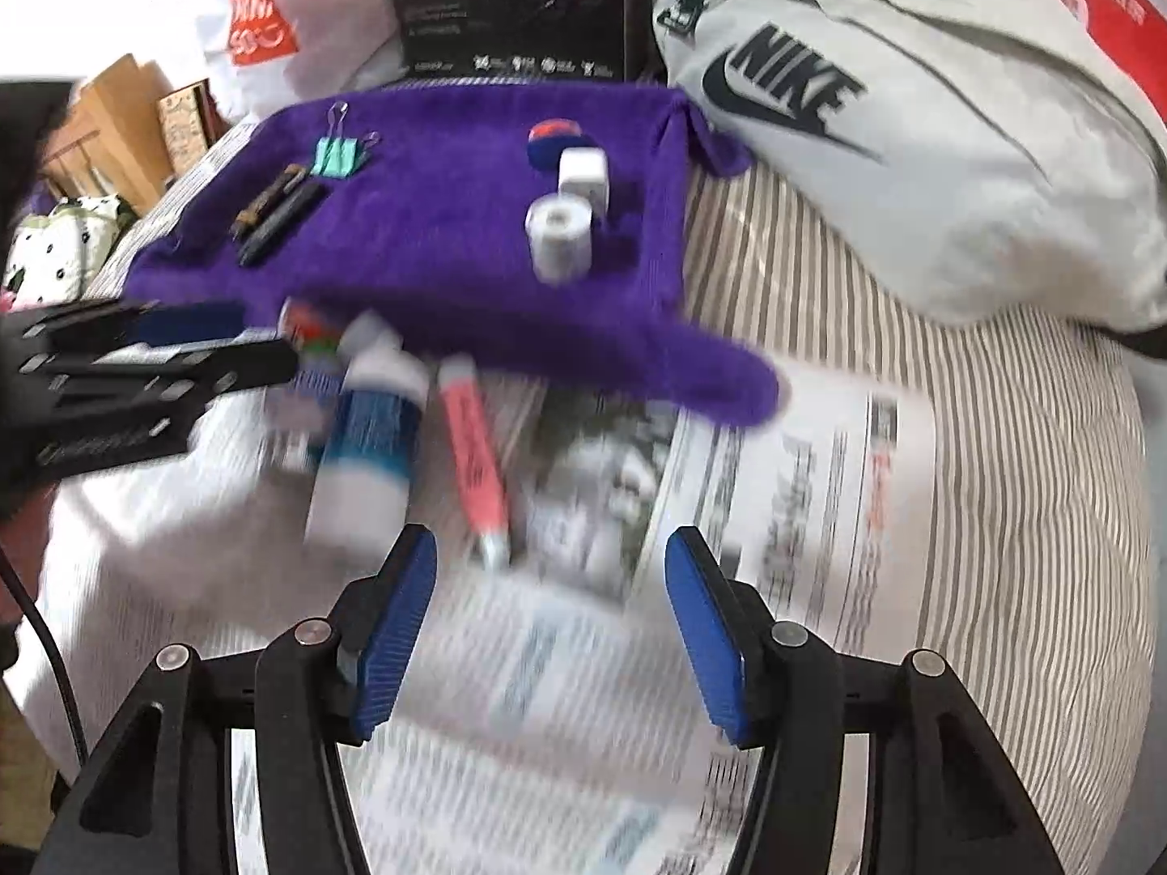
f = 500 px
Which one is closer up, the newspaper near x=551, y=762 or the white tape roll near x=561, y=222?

The newspaper.

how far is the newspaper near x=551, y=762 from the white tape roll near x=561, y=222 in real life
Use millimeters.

218mm.

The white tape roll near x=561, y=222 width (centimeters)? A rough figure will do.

3cm.

